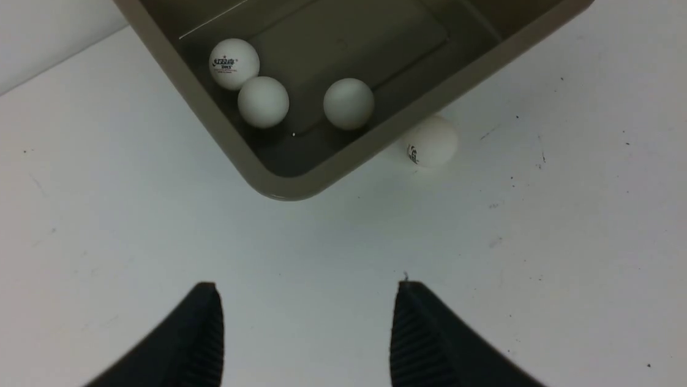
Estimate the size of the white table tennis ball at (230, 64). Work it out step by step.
Actual span: about 3.9 cm
Opposite edges: (213, 77), (253, 48)
Apparent span = sqrt((253 - 213)^2 + (77 - 48)^2) = 49 px
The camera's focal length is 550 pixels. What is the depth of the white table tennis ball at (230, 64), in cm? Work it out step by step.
Distance = focal length * actual span / apparent span = 550 * 3.9 / 49 = 43.8 cm
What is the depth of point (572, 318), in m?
0.411
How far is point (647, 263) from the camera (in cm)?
43.1
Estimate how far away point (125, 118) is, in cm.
43.9
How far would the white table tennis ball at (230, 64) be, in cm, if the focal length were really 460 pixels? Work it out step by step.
Distance = focal length * actual span / apparent span = 460 * 3.9 / 49 = 36.6 cm
